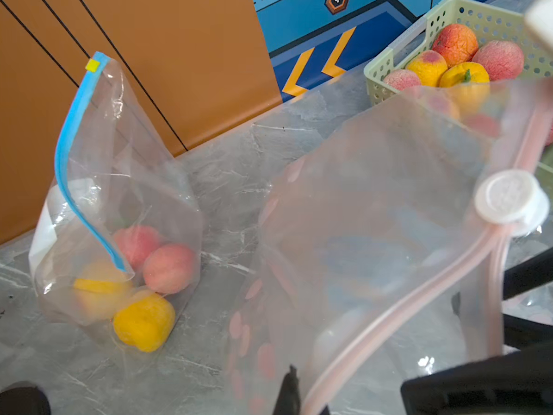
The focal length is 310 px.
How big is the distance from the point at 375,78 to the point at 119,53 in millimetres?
357

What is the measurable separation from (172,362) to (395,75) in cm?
46.6

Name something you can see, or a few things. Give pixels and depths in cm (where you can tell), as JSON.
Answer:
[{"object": "white slider", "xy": [511, 197], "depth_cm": 8.0}, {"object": "zip-top bag", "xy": [372, 210]}]

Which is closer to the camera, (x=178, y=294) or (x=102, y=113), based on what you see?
(x=102, y=113)

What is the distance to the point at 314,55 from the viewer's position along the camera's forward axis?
0.56m

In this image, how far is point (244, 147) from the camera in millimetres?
544

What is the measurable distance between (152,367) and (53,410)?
13.2 centimetres

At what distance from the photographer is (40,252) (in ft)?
1.04

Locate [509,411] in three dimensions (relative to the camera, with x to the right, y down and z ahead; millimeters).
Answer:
(57, 47, 70)

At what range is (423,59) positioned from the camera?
452mm

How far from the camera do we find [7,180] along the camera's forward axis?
534mm

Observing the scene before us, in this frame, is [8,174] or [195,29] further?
[8,174]

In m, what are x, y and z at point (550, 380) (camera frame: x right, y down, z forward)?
(0.060, 0.036, 0.063)

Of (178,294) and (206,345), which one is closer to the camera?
(206,345)

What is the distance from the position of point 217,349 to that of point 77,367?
0.19 meters

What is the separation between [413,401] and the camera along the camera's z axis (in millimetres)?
96

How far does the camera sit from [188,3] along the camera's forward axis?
44.0 centimetres

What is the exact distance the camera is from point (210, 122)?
584 mm
